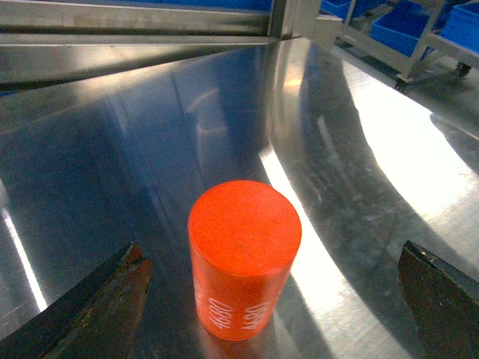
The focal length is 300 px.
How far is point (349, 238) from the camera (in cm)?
23.8
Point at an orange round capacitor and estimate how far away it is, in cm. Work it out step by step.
Location: (243, 224)
Opposite edges: (192, 264), (295, 255)
Span in pixels = sqrt((295 - 192)^2 + (264 - 255)^2) = 103 px
Real span ≈ 4.4 cm
Depth = focal length * real span / span in pixels = 300 * 4.4 / 103 = 12.8 cm
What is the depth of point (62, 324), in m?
0.064
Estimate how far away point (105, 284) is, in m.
0.075
